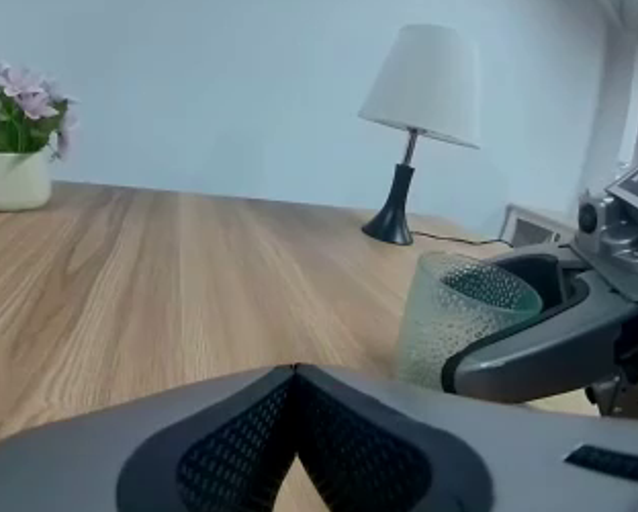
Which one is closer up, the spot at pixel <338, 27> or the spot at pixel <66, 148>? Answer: the spot at pixel <66, 148>
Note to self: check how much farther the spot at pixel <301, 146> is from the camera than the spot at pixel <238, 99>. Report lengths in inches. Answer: 6.5 inches
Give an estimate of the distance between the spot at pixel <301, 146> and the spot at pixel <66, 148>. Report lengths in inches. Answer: 35.8 inches
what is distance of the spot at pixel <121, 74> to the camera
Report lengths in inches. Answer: 31.3 inches
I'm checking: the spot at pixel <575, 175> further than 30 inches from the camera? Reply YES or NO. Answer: YES
